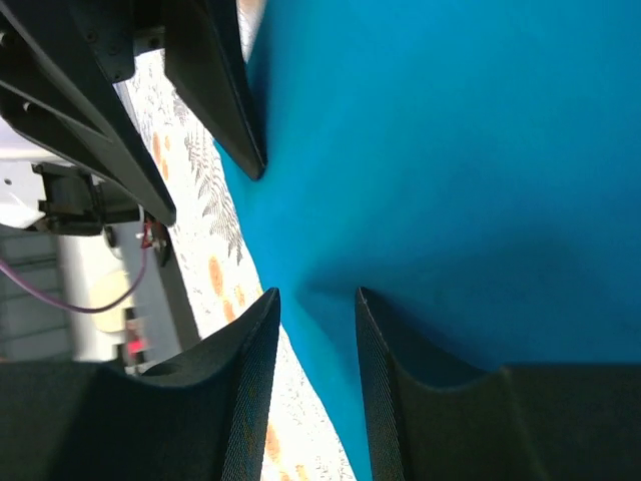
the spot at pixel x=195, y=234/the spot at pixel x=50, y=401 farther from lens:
spot at pixel x=195, y=234
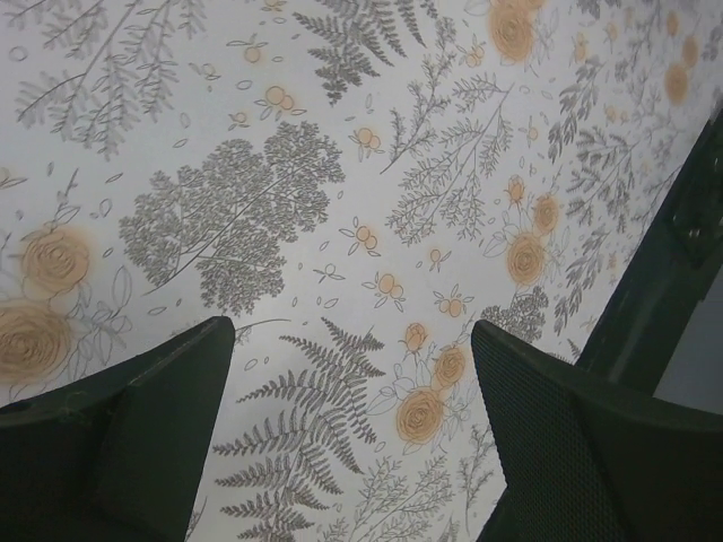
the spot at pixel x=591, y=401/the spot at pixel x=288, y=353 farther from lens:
spot at pixel x=288, y=353
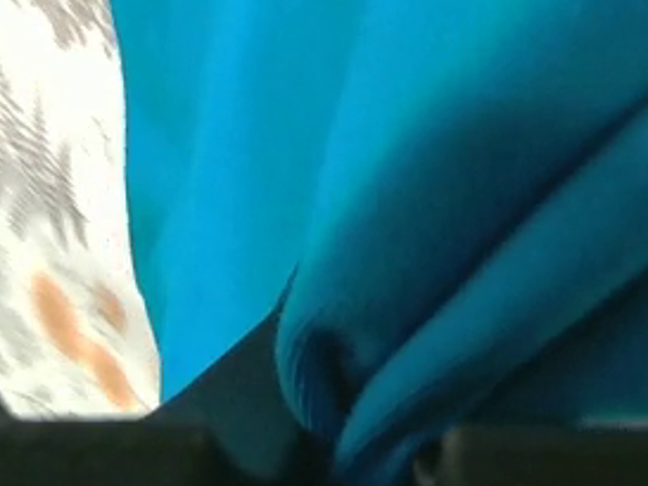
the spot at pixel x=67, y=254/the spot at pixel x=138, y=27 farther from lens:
spot at pixel x=67, y=254
